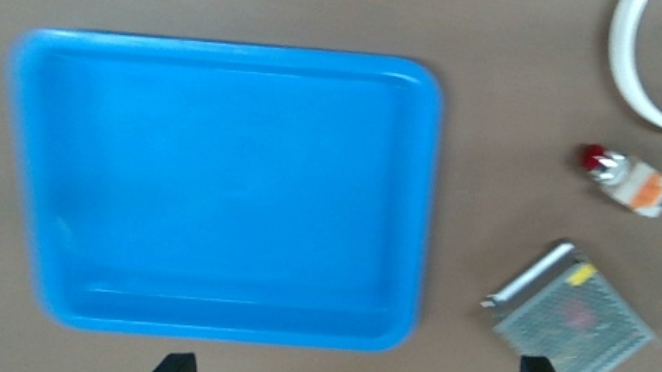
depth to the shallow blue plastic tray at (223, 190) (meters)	0.48
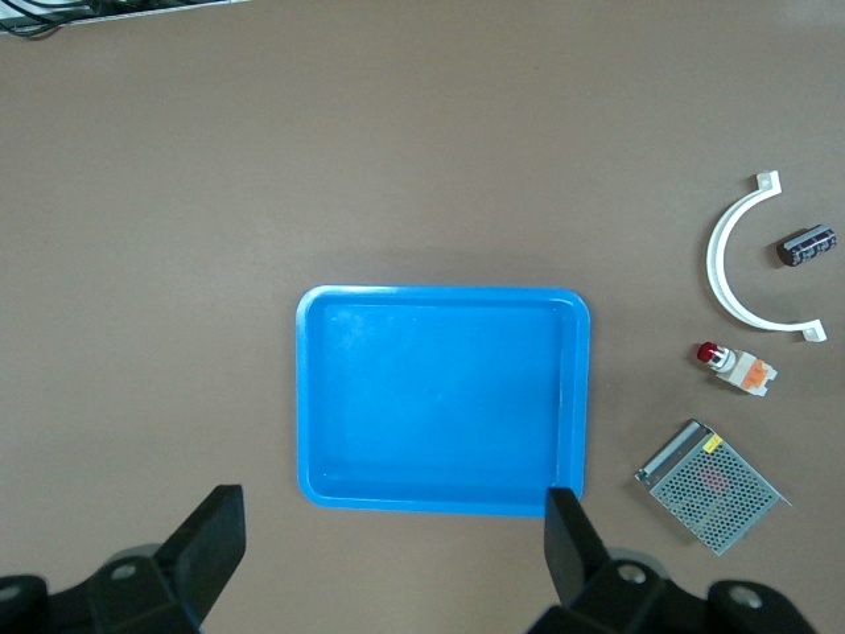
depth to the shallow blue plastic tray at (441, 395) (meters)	0.62
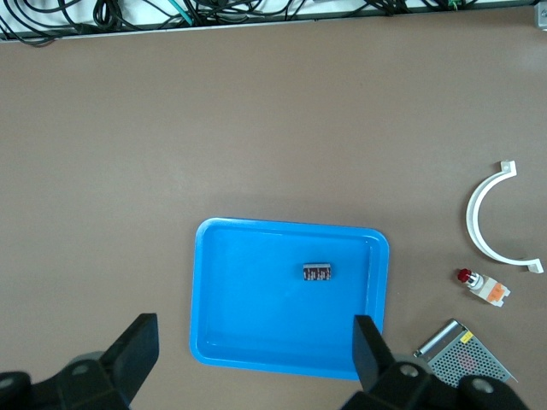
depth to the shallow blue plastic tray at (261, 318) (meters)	0.61
